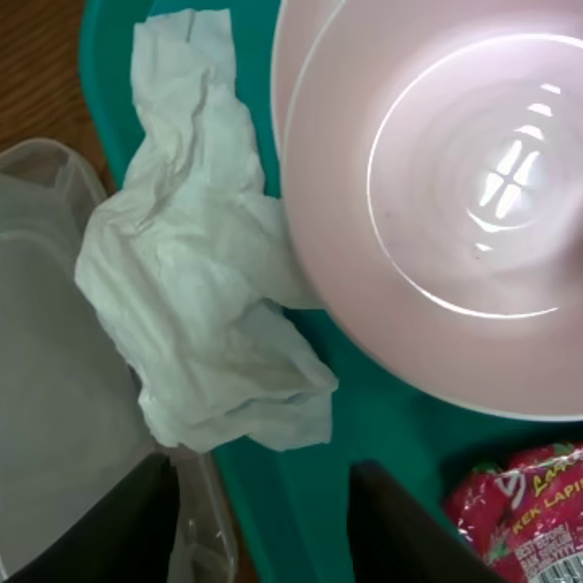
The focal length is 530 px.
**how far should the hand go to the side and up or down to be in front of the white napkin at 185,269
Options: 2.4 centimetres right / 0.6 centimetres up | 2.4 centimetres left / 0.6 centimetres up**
2.4 centimetres left / 0.6 centimetres up

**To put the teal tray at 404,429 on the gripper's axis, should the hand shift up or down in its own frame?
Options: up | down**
down

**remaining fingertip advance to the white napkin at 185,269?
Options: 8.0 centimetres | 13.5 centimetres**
8.0 centimetres

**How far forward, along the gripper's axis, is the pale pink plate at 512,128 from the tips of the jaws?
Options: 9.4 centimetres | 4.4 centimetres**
9.4 centimetres

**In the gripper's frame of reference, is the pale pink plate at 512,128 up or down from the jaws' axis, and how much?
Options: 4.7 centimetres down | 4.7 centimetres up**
4.7 centimetres up

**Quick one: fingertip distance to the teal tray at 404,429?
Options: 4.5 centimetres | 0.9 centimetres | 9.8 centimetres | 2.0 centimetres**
9.8 centimetres

